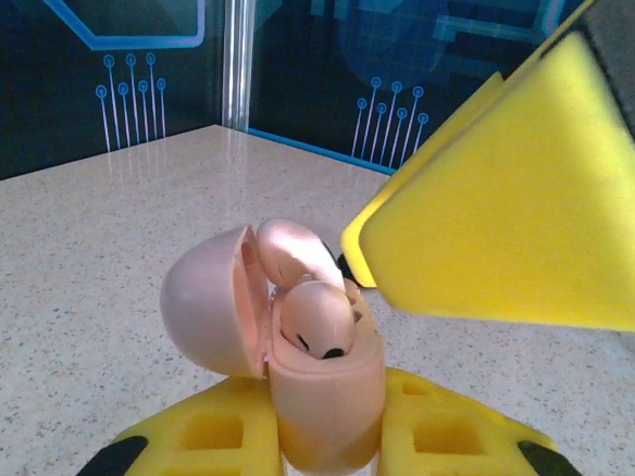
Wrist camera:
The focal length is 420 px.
Q1. From this vantage point, how far off is the charging case at (327,408)? Tell me briefly.
A1. Looking through the camera, the charging case at (327,408) is about 6.5 cm away.

Q2. Depth estimate for pixel (518,33), please. Tell me briefly.
A2. Relative to the camera, pixel (518,33) sits at a depth of 58.8 cm.

Q3. depth of pixel (364,202)
Tell me briefly.
A3. Relative to the camera, pixel (364,202) sits at a depth of 58.4 cm.

Q4. Which is closest to the camera between pixel (40,342) and pixel (281,265)? Tell me briefly.
A4. Looking at pixel (40,342) and pixel (281,265), the camera sits closer to pixel (281,265).

Q5. Tell me the distance from the viewpoint to pixel (390,49). Tell me briefly.
A5. In camera coordinates, pixel (390,49) has a depth of 67.7 cm.

Q6. Next, the distance between the charging case at (327,408) and pixel (281,265). Tell me briefly.
A6. The Euclidean distance from the charging case at (327,408) to pixel (281,265) measures 3.2 cm.

